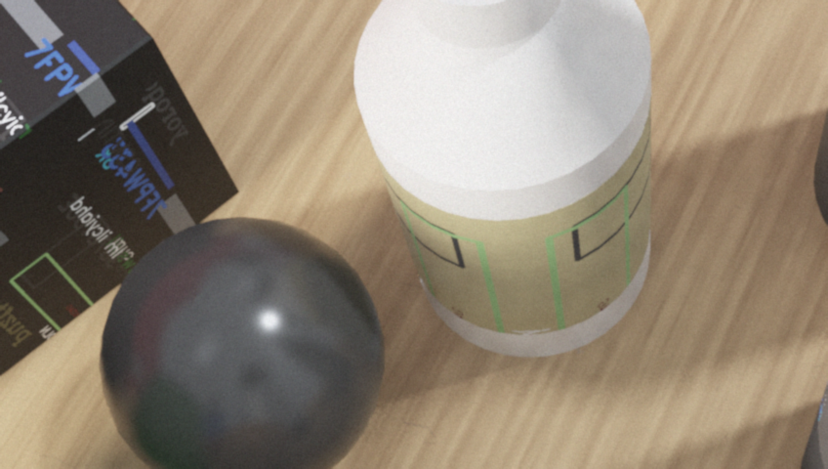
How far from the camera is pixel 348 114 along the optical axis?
381 millimetres

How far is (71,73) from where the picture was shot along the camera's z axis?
306 mm

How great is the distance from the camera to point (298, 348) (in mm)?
285

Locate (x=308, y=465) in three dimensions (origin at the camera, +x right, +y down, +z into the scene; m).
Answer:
(-0.024, 0.051, 0.296)

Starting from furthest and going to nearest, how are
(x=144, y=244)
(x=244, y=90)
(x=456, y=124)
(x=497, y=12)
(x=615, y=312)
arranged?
(x=244, y=90) → (x=144, y=244) → (x=615, y=312) → (x=456, y=124) → (x=497, y=12)

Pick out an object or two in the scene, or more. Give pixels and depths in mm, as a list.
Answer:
- ball (242,351): 281 mm

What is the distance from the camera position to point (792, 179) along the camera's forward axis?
35.0 centimetres

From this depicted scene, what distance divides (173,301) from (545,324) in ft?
0.30

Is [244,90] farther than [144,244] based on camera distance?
Yes

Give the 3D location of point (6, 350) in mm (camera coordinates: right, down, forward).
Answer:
(-108, 31, 353)

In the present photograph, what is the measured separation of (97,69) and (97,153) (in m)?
0.03

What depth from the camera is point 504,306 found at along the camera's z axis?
0.31 m

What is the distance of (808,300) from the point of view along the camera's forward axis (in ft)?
1.10

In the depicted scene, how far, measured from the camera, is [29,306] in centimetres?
34.7

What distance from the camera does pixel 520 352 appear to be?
1.104ft

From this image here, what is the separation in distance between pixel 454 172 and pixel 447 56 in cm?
2.4

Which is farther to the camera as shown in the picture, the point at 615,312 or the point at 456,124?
the point at 615,312

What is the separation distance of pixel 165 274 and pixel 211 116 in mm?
105
